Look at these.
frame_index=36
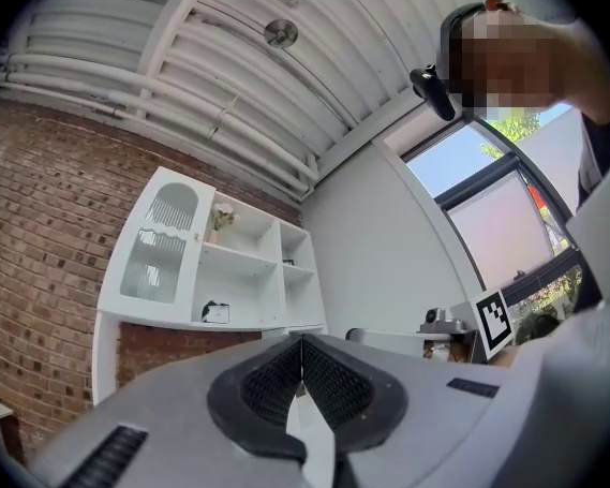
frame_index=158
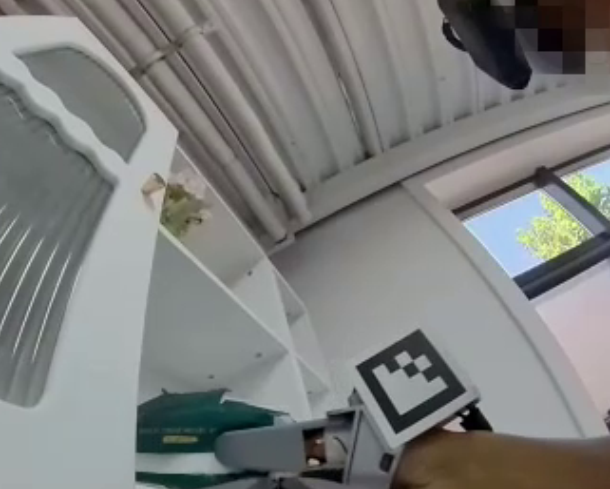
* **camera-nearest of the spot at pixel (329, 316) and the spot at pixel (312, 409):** the spot at pixel (312, 409)
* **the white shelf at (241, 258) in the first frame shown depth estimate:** 0.78 meters
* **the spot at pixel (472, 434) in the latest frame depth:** 0.13 meters
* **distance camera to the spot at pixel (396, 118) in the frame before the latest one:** 1.30 meters
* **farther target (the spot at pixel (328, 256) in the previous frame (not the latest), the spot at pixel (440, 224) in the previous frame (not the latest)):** the spot at pixel (328, 256) in the previous frame (not the latest)
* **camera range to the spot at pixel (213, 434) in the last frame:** 0.18 meters
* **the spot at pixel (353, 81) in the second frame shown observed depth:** 1.66 meters
